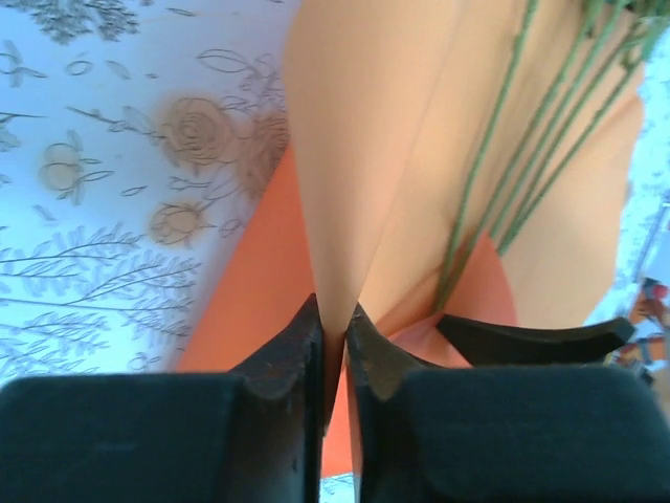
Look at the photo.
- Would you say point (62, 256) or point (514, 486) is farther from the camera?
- Point (62, 256) is further away.
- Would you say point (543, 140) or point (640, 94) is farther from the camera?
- Point (640, 94) is further away.
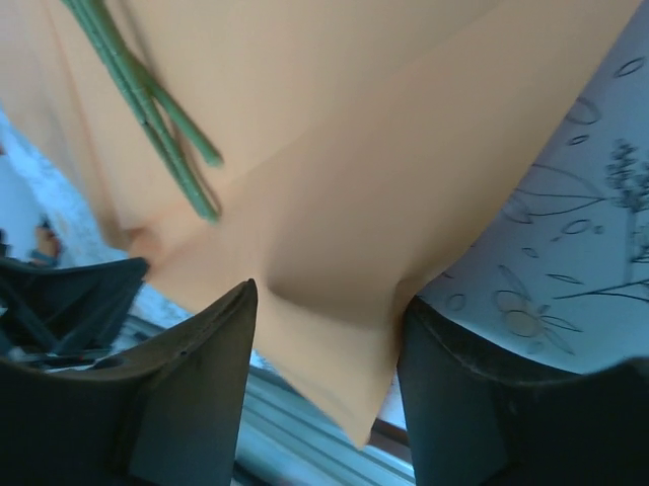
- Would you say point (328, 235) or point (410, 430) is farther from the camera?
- Point (328, 235) is further away.
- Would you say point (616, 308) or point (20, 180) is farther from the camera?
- Point (20, 180) is further away.
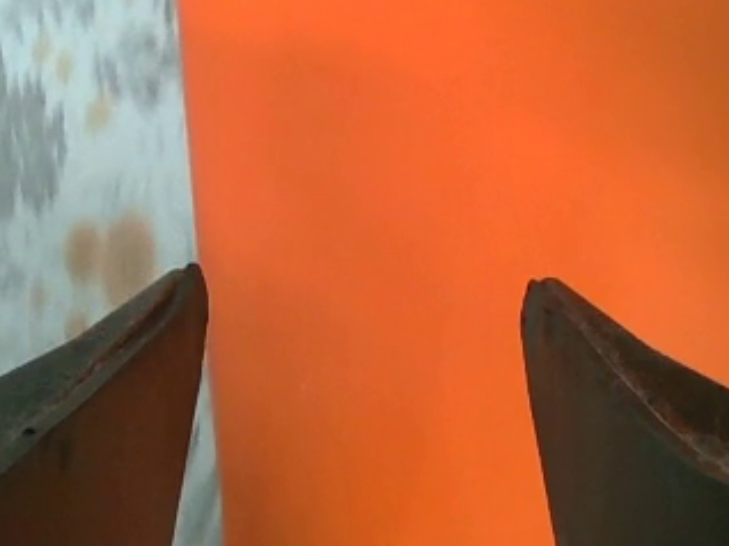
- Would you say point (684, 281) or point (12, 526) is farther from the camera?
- Point (684, 281) is further away.
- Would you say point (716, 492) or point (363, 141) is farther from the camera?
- Point (363, 141) is further away.
